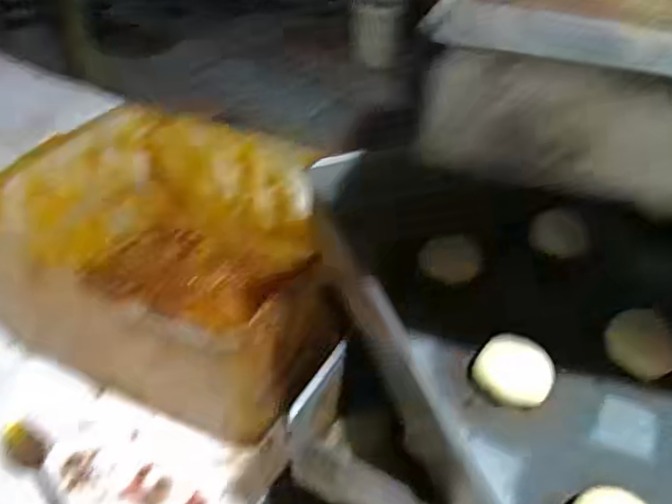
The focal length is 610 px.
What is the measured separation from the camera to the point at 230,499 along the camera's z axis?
0.593 metres

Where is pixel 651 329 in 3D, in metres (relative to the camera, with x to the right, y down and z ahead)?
(0.213, 0.052, 0.411)

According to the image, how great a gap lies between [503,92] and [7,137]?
4.818ft

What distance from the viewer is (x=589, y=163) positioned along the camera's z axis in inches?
10.69

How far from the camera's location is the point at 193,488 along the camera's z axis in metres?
0.604

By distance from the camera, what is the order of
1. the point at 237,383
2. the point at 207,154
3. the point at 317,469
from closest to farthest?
the point at 317,469 < the point at 237,383 < the point at 207,154

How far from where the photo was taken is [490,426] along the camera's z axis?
391 mm

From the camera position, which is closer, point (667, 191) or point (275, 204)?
point (667, 191)

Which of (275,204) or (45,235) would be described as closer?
(45,235)

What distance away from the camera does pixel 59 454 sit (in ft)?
2.065

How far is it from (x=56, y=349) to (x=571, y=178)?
1.880 feet

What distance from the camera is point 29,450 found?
62.6 cm

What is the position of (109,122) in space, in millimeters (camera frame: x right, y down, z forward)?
(-286, -164, 784)

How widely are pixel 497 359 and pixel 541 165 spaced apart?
0.179 m

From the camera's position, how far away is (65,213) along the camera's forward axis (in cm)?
74.8

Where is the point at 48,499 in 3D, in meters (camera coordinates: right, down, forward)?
(-0.276, 0.238, 0.594)

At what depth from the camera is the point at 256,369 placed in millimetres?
581

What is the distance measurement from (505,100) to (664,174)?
79 millimetres

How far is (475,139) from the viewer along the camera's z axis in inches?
10.75

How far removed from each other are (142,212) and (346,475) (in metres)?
0.618

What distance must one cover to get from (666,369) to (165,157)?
649 mm

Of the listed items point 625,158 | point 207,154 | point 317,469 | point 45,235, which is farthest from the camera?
point 207,154
